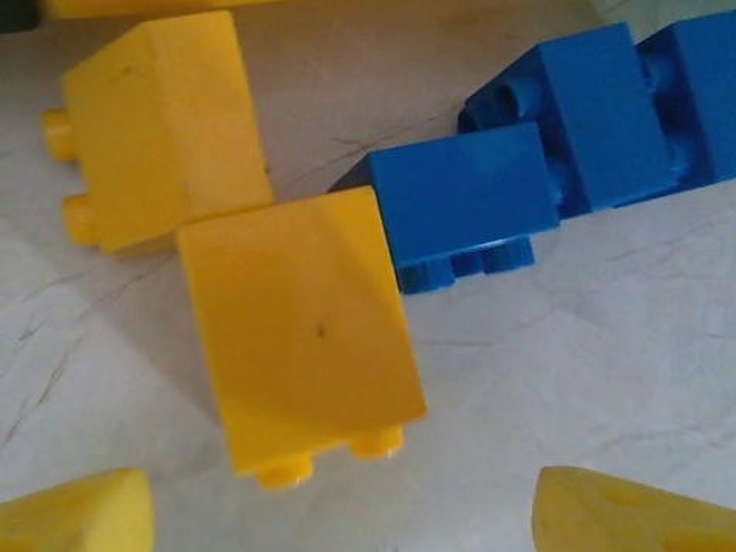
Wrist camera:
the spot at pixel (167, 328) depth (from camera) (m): 0.117
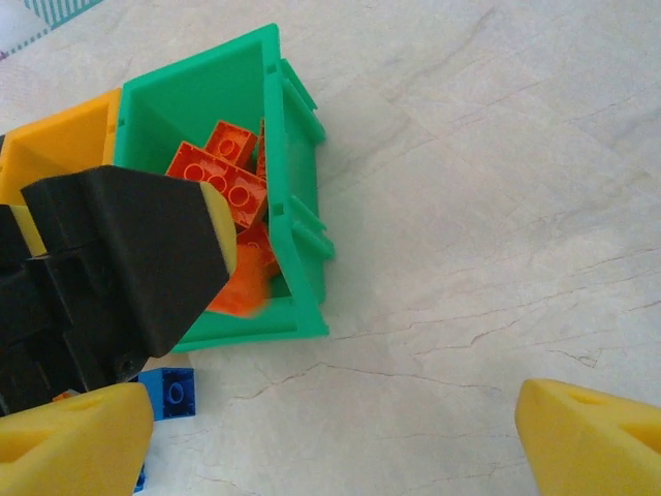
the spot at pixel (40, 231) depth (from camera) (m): 0.115
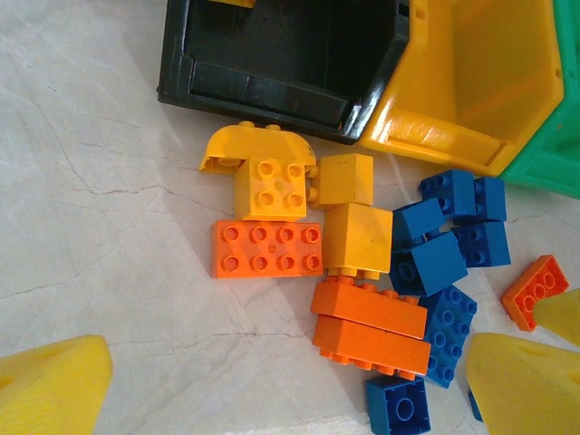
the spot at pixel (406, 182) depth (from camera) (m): 0.270
